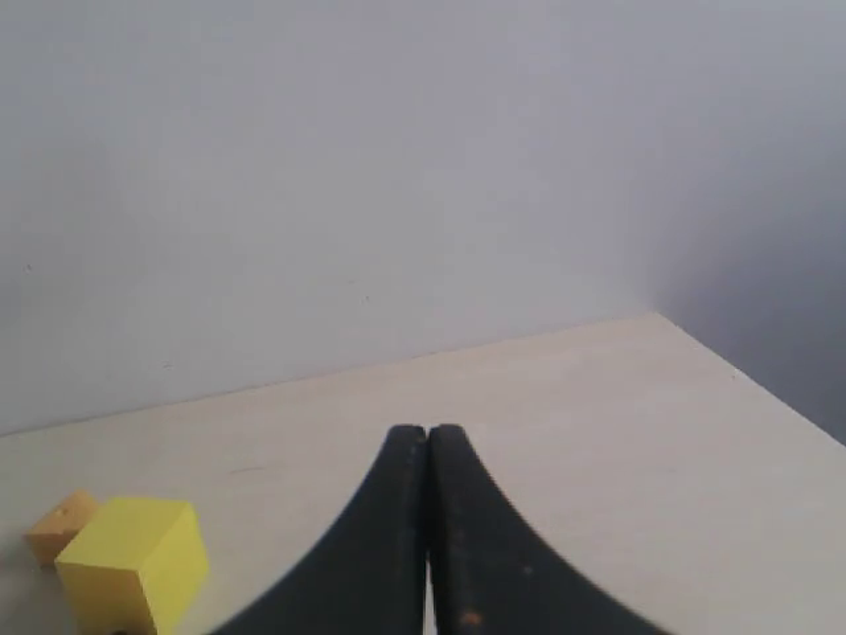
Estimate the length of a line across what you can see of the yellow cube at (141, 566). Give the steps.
True span ≈ 9.4 cm
Endpoints: (56, 566), (206, 566)
Span in the image = 206 − 56 = 150 px
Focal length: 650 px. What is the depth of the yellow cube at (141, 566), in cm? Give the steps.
Depth = focal length × true span ÷ span in the image = 650 × 9.4 ÷ 150 = 40.7 cm
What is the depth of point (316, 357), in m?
0.69
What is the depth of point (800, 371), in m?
0.86
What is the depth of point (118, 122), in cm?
55.9
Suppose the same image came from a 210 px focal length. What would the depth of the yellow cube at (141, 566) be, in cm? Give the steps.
Depth = focal length × true span ÷ span in the image = 210 × 9.4 ÷ 150 = 13.2 cm
